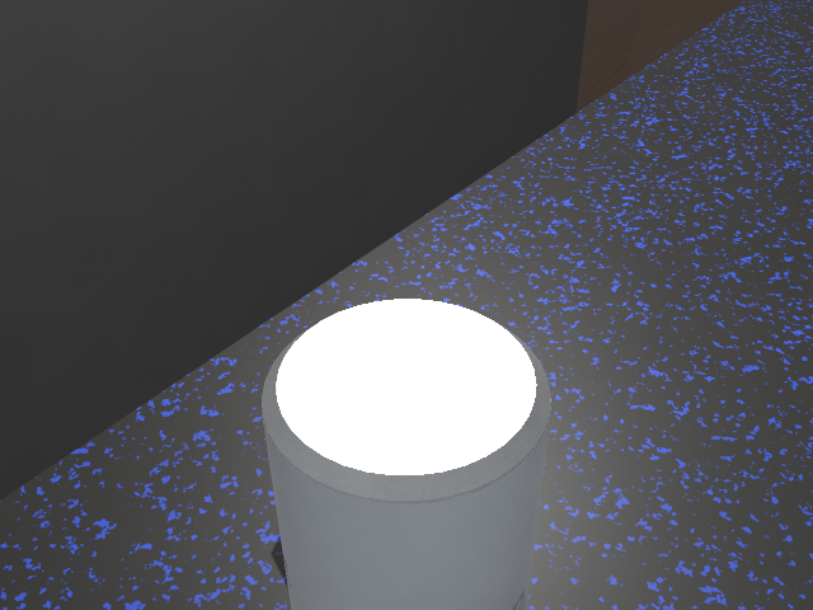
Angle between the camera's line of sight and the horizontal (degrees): 38
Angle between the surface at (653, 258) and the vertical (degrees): 90
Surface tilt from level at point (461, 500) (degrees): 88
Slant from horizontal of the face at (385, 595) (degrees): 90
